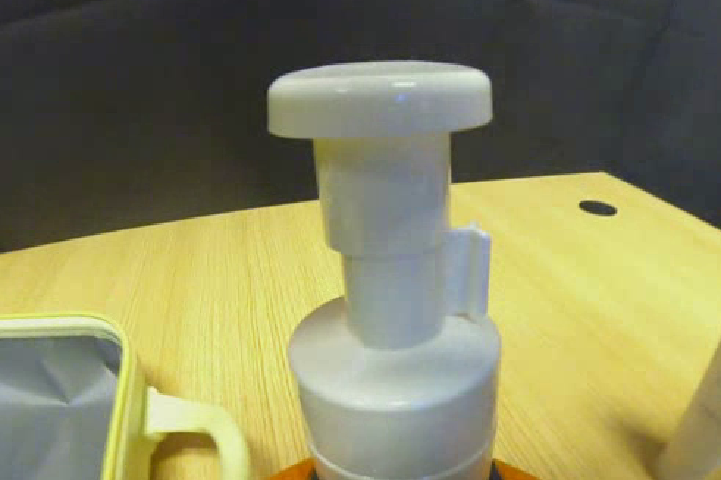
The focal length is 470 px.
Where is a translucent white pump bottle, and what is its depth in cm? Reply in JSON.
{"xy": [394, 351], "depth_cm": 9.1}
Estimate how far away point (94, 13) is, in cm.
34.9
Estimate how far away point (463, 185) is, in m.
0.64
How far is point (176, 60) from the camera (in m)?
0.43
